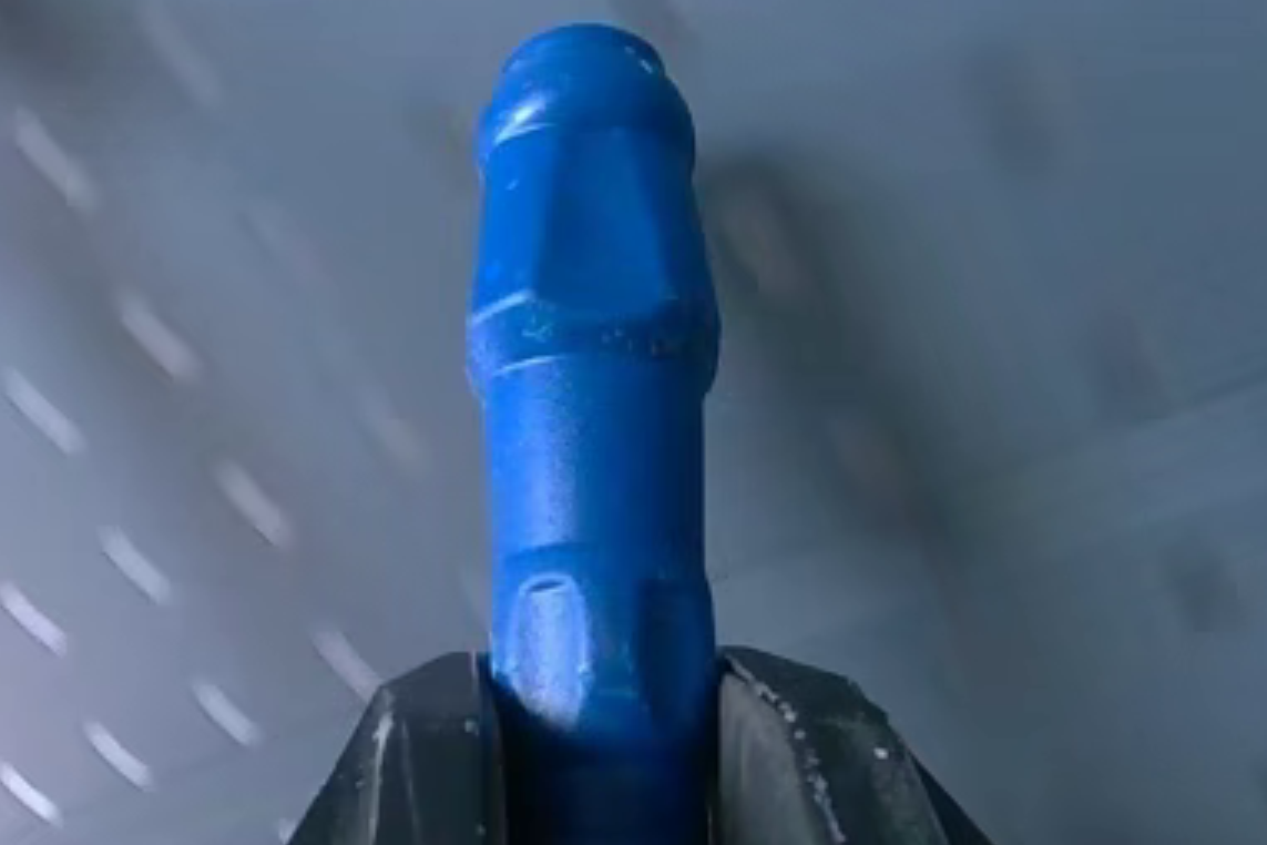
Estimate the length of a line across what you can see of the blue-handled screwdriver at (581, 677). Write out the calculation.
True span: about 1.6 cm
Endpoints: (493, 679), (716, 674)
Span in the image = sqrt((716 - 493)^2 + (679 - 674)^2) = 223 px
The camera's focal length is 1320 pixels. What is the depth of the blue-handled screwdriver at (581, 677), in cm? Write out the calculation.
Distance = focal length * true span / span in the image = 1320 * 1.6 / 223 = 9.5 cm
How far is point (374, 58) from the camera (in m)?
0.14
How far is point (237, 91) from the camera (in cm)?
15.2
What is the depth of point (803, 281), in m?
0.13
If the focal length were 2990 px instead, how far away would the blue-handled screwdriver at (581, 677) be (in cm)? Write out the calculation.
Distance = focal length * true span / span in the image = 2990 * 1.6 / 223 = 21.5 cm
